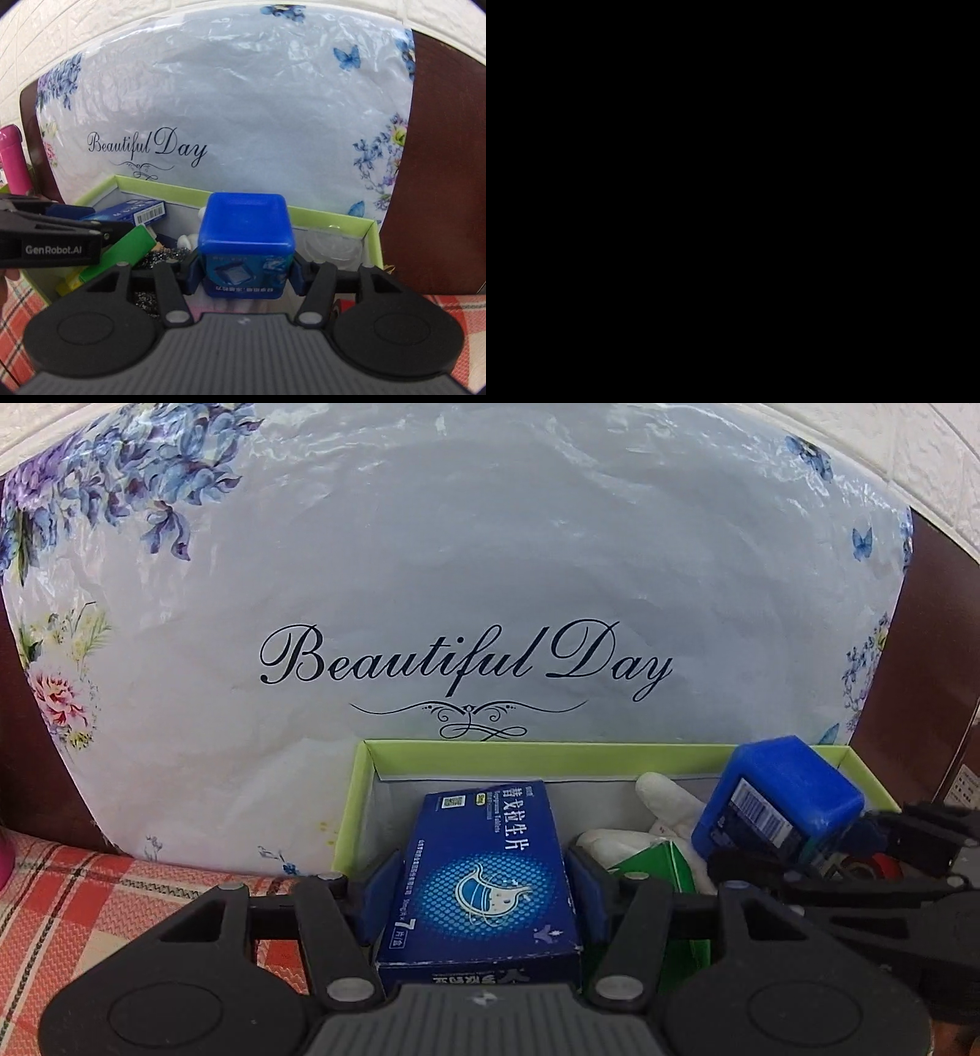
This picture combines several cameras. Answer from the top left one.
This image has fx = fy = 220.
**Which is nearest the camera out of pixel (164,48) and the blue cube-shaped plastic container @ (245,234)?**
The blue cube-shaped plastic container @ (245,234).

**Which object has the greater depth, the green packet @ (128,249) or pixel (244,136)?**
Pixel (244,136).

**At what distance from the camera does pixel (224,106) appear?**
0.160 m.

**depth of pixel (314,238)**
0.177 m.

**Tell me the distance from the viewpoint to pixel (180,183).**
0.209 m.

